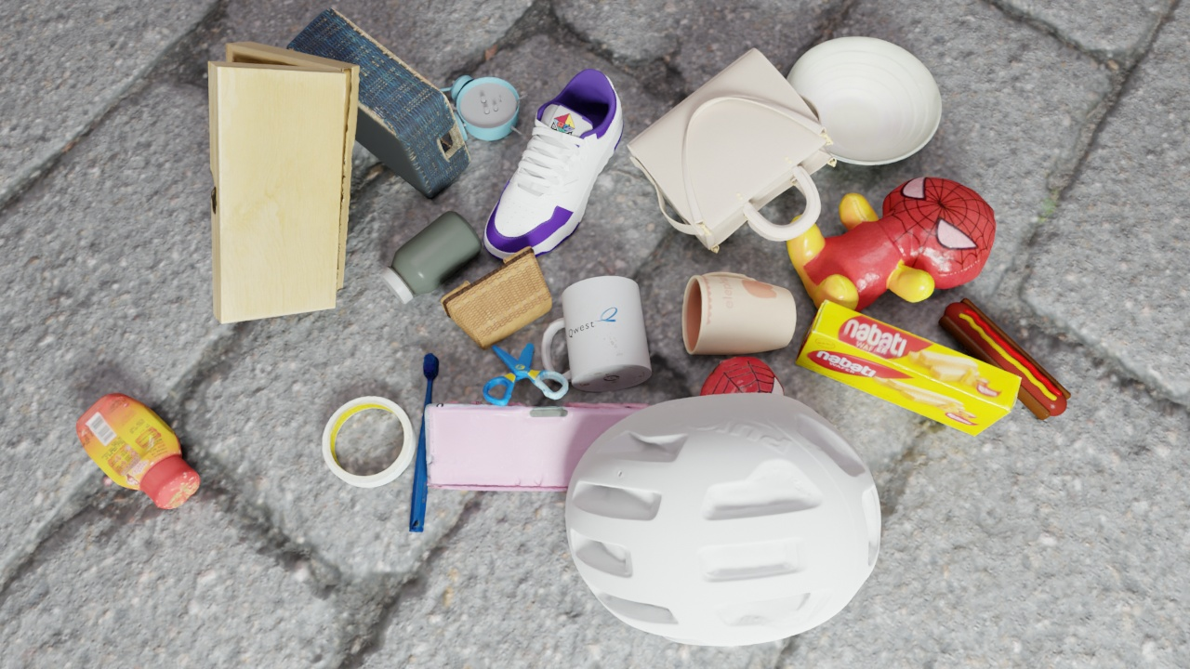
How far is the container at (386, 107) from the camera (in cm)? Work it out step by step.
Opposite edges: (301, 31), (463, 172)
Physical size: about 24.2 cm
Apparent size = sqrt((463 - 301)^2 + (172 - 31)^2) = 215 px
Focal length: about 850 px
Depth = focal length * physical size / apparent size = 850 * 24.2 / 215 = 95.7 cm
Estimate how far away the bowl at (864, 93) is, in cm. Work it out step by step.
Opposite edges: (789, 83), (936, 83)
Physical size: about 17.2 cm
Apparent size = 936 - 789 = 147 px
Depth = focal length * physical size / apparent size = 850 * 17.2 / 147 = 99.5 cm
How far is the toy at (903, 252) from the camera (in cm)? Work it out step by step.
Opposite edges: (794, 267), (995, 219)
Physical size: about 22.1 cm
Apparent size = sqrt((995 - 794)^2 + (267 - 219)^2) = 207 px
Depth = focal length * physical size / apparent size = 850 * 22.1 / 207 = 90.7 cm
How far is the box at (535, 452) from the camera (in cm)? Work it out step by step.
Opposite edges: (426, 407), (646, 406)
Physical size: about 22.0 cm
Apparent size = sqrt((646 - 426)^2 + (407 - 406)^2) = 220 px
Depth = focal length * physical size / apparent size = 850 * 22.0 / 220 = 85.0 cm
